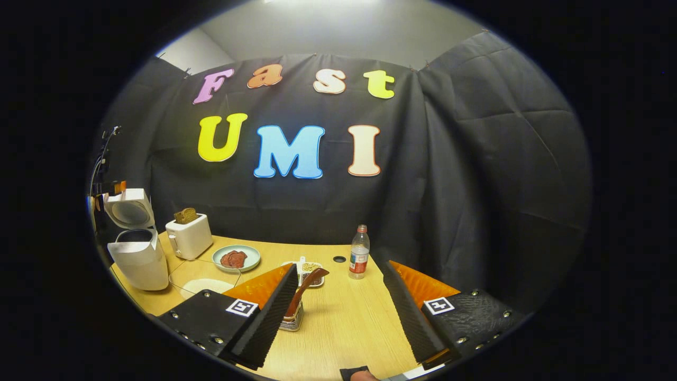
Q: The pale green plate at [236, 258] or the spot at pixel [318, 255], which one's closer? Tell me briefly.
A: The pale green plate at [236, 258] sits closer.
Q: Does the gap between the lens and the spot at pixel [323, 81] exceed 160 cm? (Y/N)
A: N.
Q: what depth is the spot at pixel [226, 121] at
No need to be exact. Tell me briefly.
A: About 72 cm from the camera.
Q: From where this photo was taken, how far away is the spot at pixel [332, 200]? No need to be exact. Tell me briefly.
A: Somewhere near 86 cm.
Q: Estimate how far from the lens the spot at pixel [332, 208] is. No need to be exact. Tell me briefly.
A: About 87 cm from the camera.
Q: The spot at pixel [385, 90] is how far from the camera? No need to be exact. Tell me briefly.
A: Roughly 82 cm.
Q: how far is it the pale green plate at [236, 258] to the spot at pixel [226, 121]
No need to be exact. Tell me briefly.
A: It comes to 82 cm.
